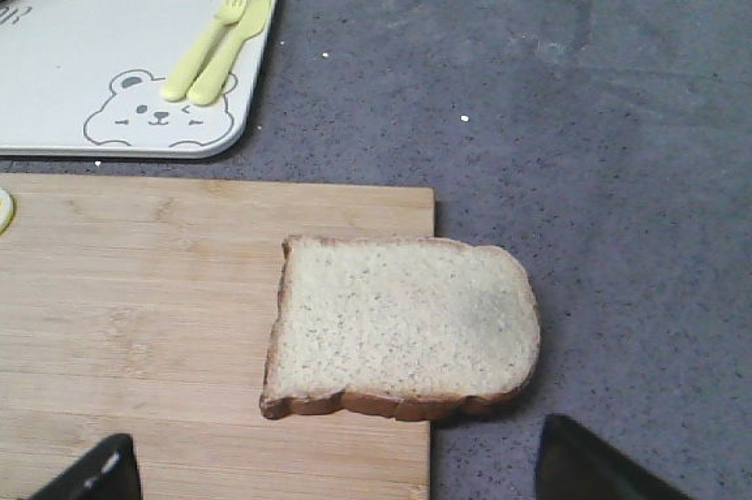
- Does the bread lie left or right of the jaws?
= right
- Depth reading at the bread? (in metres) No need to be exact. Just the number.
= 0.33
